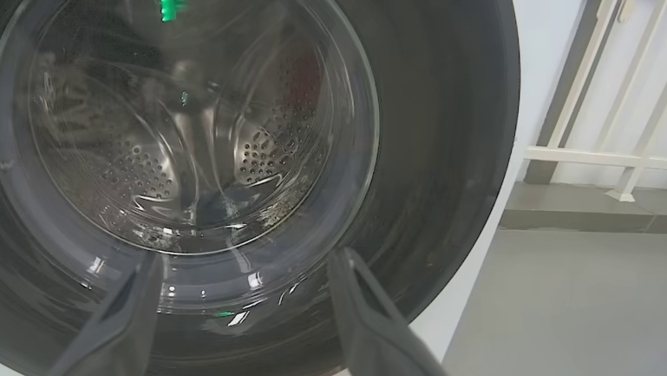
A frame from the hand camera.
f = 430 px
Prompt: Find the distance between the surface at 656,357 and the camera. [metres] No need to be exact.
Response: Approximately 1.13 m.

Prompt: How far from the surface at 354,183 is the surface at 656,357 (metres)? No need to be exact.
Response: Somewhere around 1.13 m.

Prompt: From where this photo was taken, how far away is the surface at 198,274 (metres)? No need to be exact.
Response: Somewhere near 0.39 m.

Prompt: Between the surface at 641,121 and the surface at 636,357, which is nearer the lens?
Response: That's the surface at 636,357.

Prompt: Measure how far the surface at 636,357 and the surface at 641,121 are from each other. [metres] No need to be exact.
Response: My estimate is 0.79 m.

